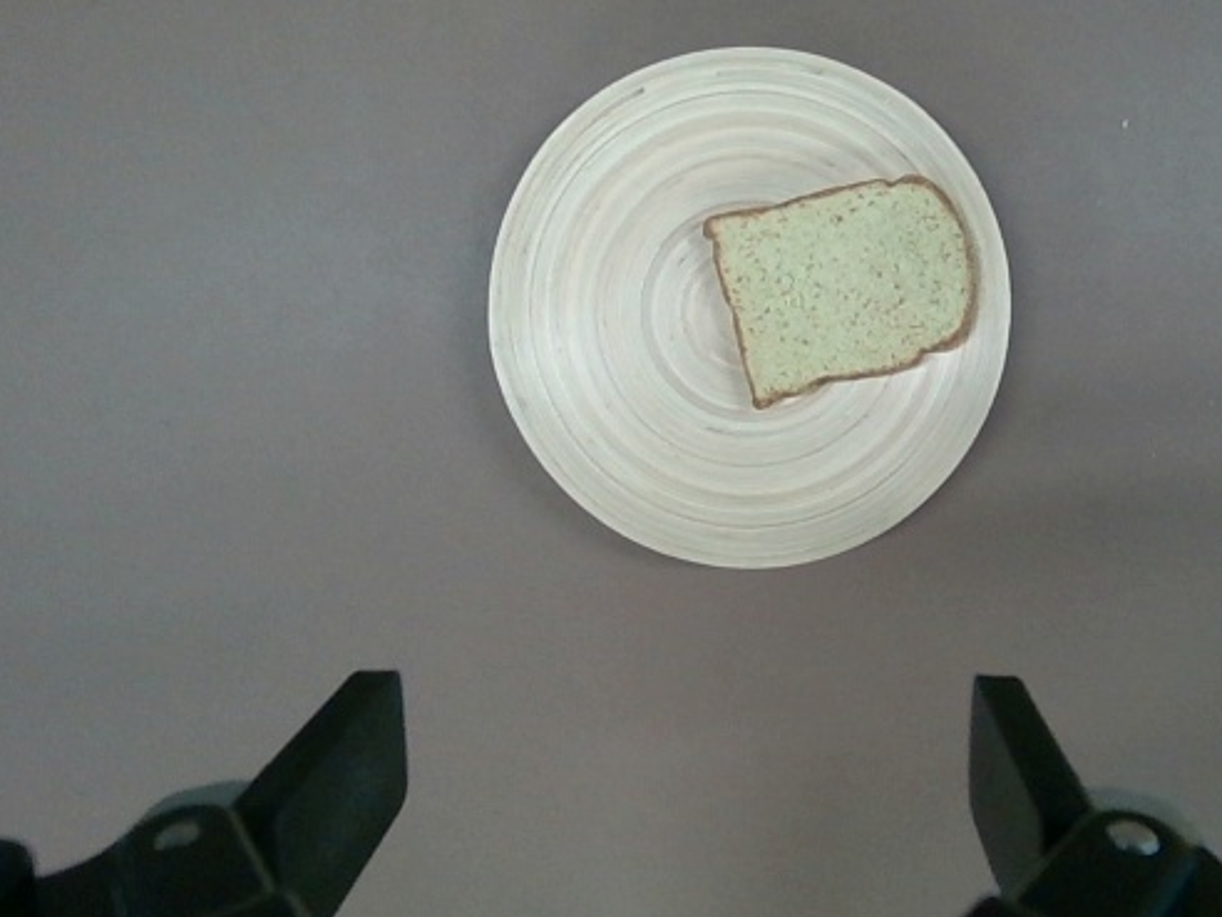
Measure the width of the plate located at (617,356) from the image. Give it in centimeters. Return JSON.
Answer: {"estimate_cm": 30.4}
